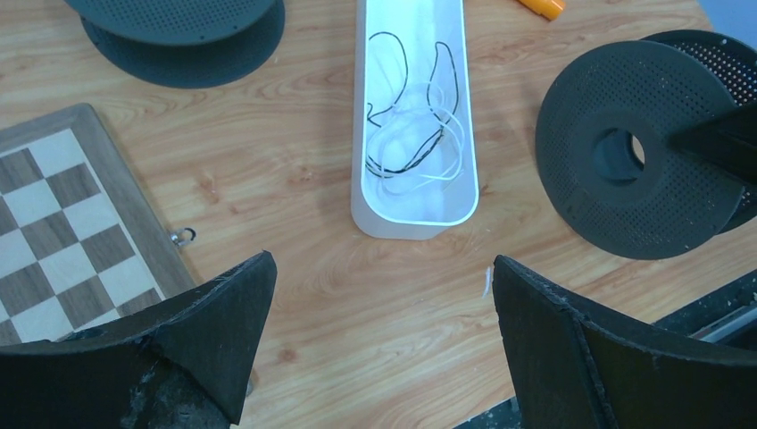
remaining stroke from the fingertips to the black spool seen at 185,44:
23.8 centimeters
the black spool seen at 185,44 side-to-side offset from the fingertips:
left 16.9 centimeters
